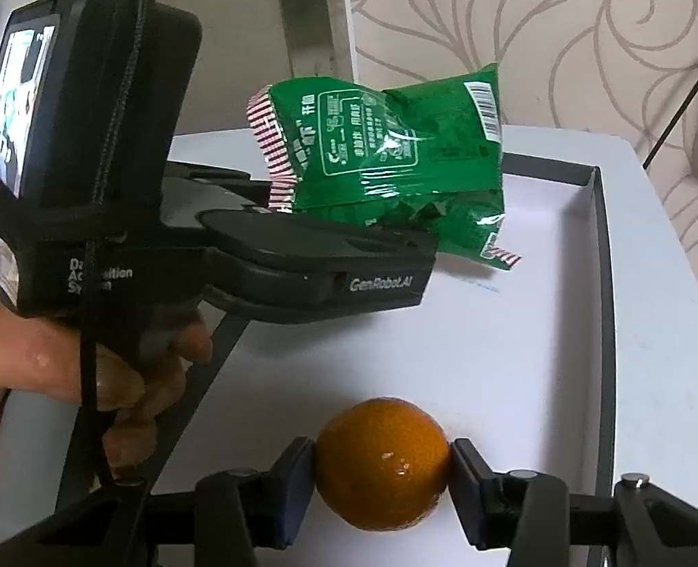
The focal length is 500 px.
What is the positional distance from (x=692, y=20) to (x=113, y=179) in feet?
1.90

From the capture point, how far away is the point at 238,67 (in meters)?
0.55

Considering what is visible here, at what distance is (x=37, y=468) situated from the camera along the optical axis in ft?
0.46

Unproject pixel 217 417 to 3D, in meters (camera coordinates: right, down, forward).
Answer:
(-0.064, 0.064, 0.237)

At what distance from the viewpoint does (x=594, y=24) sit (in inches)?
17.92

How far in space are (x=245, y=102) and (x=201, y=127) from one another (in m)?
0.07

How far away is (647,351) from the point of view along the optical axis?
0.24 meters

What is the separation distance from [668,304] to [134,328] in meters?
0.28

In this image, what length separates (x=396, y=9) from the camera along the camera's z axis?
50.8cm

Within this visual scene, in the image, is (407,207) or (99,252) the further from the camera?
(407,207)

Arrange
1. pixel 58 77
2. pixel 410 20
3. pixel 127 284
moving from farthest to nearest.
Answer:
pixel 410 20 > pixel 127 284 > pixel 58 77

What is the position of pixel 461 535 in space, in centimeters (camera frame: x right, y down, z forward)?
(4.3, 9.9, 18.0)

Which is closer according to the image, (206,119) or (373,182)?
(373,182)

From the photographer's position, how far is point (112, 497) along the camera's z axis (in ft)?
0.26

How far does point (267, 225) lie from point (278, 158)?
0.08 m

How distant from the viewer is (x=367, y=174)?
0.21 meters

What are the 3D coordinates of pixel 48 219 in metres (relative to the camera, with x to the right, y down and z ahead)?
(-0.073, -0.017, 0.108)

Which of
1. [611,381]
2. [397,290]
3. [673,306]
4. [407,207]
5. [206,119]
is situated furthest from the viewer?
[206,119]

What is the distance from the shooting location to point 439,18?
19.84 inches

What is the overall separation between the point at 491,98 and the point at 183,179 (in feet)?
0.47

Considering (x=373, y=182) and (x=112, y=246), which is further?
(x=373, y=182)

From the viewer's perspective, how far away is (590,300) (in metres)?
0.25
